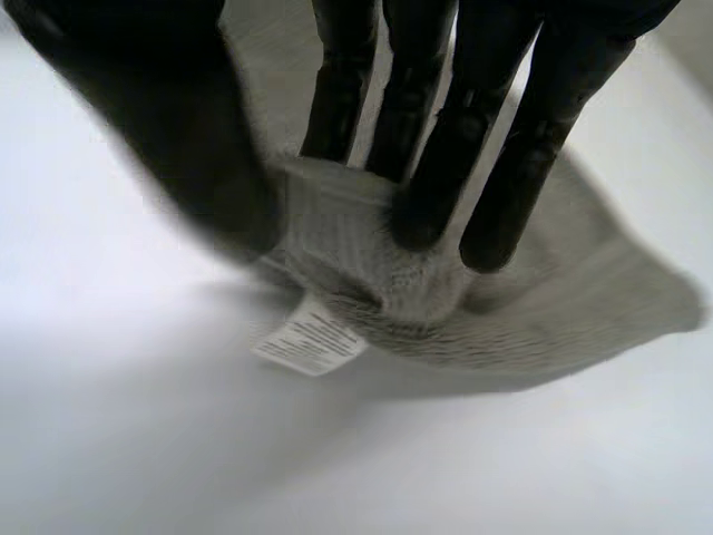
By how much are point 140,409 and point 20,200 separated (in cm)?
12.6

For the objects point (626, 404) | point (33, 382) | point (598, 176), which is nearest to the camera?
point (33, 382)

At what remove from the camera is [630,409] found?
290 mm

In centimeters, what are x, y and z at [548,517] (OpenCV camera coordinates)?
(10.6, 13.7, 23.4)

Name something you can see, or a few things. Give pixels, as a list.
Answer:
- small white label (310,337)

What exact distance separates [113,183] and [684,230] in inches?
20.30

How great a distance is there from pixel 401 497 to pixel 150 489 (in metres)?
0.12

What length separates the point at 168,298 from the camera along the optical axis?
0.724 feet

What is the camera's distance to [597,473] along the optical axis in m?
0.26

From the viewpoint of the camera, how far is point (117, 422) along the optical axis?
7.53 inches

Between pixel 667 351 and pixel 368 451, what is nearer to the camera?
pixel 368 451

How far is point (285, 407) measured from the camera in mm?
216

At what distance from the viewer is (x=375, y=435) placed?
8.85 inches

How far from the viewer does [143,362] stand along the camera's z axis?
0.671ft

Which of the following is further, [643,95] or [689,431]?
[643,95]

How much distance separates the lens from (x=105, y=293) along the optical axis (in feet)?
0.70

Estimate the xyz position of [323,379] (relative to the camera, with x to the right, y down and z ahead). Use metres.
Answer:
(-0.015, 0.060, 0.229)

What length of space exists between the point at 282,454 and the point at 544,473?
149 millimetres
